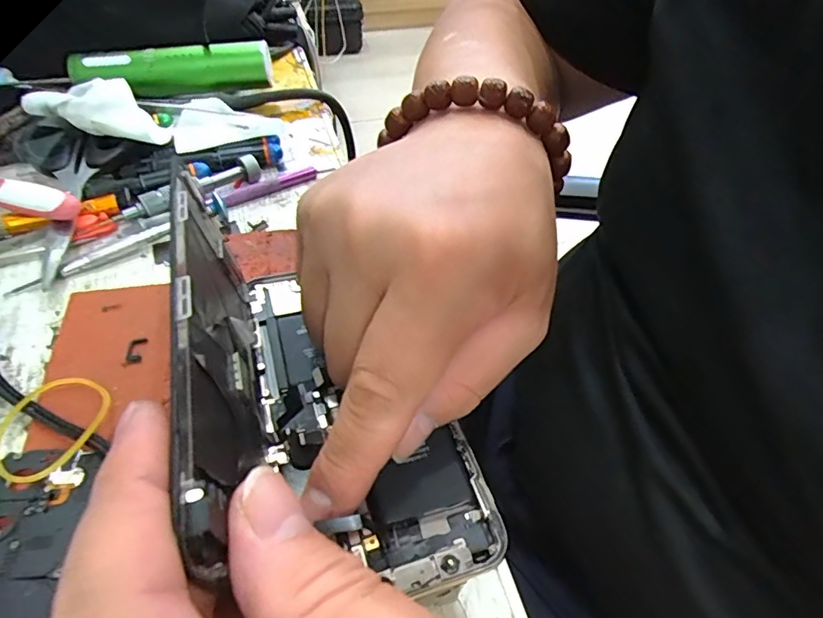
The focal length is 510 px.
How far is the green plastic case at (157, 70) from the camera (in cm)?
38.4
